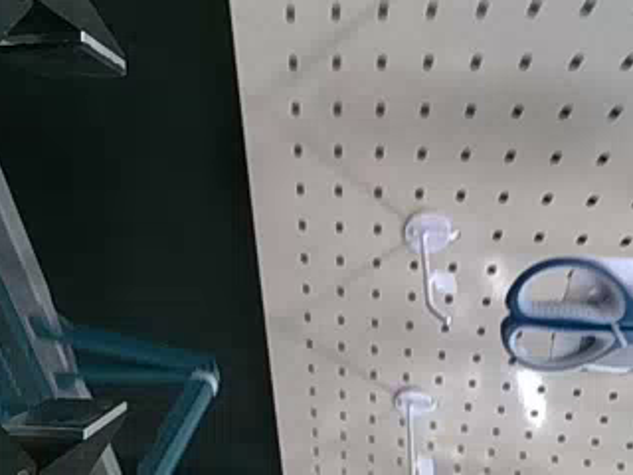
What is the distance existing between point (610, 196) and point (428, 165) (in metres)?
0.123

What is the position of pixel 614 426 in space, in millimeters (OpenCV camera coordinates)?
(261, 166, 360)

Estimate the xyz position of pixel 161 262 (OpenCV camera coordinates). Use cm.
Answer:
(-14.0, 2.3, 39.5)

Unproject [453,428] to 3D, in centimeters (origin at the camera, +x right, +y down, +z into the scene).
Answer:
(13.0, 18.0, 39.5)

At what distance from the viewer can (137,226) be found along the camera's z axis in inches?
15.05

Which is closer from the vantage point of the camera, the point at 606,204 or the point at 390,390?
the point at 606,204

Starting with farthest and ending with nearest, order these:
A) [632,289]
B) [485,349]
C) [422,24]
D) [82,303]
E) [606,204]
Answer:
[82,303], [485,349], [606,204], [422,24], [632,289]

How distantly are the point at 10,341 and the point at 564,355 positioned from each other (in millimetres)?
354

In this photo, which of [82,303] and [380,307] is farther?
[82,303]

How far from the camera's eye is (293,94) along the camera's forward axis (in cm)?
29.1

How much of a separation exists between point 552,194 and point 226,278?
271 millimetres

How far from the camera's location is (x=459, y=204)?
300 mm

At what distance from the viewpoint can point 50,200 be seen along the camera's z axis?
1.271 feet

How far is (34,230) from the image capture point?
40.6 cm

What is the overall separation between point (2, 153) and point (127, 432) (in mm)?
346

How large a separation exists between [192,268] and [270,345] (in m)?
0.099

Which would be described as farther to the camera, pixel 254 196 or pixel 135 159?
pixel 135 159

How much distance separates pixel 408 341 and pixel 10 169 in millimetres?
372

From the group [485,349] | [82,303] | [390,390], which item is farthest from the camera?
[82,303]

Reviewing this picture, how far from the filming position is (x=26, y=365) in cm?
30.3

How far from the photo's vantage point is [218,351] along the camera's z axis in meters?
0.433

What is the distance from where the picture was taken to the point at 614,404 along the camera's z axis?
0.349 m

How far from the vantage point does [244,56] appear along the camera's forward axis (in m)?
0.287
